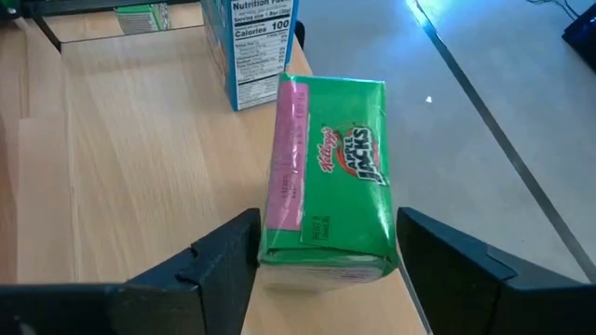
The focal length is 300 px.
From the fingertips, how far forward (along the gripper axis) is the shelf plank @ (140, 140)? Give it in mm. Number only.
118

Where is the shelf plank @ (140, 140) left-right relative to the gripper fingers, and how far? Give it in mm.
left 131

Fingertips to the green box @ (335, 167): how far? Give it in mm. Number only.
24

